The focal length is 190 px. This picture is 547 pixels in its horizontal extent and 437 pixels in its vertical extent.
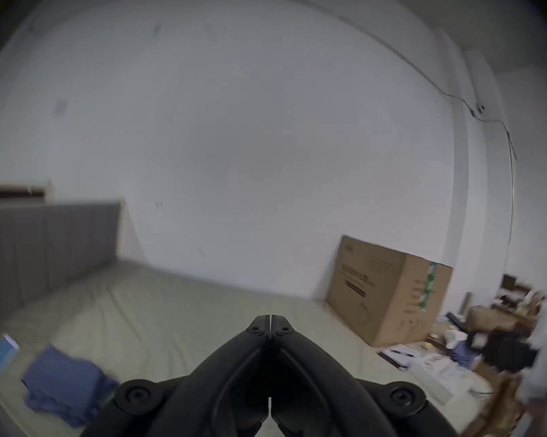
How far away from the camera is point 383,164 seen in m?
1.399

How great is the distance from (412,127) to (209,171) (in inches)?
74.58

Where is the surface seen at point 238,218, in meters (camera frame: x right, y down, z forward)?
(-0.221, 0.000, 1.197)

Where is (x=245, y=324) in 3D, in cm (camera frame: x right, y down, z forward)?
(-12.2, 46.6, 76.4)

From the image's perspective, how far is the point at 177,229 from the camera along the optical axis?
1.122 m

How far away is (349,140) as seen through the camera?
132.3cm

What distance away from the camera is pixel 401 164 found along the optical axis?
4.736 feet

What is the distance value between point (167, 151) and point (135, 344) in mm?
1088

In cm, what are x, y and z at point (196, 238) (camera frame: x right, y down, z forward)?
(-48.2, 12.2, 115.0)

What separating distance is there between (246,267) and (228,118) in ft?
3.235

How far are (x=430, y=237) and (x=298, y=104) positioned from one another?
1.796m

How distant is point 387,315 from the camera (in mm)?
738

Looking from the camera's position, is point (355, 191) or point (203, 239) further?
point (355, 191)

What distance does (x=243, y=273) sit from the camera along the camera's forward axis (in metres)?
1.219

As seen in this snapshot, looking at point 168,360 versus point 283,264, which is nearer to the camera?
point 168,360

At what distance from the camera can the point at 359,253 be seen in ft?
3.655

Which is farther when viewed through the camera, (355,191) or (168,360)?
(355,191)

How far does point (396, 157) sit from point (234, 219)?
1446mm

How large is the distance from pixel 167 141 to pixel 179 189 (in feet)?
1.112

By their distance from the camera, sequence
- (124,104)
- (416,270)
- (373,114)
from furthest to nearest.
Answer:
(373,114) → (124,104) → (416,270)

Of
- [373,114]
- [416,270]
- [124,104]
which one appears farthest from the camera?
[373,114]

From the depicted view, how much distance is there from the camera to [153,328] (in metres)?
0.527

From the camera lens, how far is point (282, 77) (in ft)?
3.909
